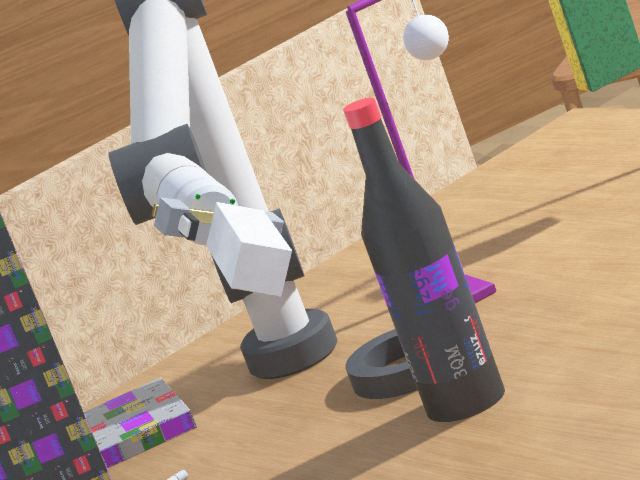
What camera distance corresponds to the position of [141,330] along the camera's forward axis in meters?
2.764

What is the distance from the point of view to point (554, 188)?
257.7 centimetres

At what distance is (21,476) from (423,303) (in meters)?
0.437

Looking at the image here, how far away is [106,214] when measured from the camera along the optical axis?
272.7 cm

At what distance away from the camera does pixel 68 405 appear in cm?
216.5

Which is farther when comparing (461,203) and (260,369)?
(461,203)

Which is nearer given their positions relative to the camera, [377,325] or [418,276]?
[418,276]

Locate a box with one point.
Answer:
[138,421]

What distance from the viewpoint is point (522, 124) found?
523.9 cm

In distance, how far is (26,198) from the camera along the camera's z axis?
8.731 ft

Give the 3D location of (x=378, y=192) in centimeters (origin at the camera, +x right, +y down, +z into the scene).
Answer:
(5.2, -4.2, 201.7)

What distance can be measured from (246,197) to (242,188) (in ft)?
0.033

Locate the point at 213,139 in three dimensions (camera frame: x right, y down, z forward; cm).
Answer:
(-10.7, -10.1, 227.7)

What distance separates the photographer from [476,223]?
2.558 metres

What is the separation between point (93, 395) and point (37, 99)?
2186 mm

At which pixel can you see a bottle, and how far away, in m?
[422, 280], 2.024 m

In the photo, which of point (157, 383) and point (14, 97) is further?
point (14, 97)

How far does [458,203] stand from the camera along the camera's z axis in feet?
8.681

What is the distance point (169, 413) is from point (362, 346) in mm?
206
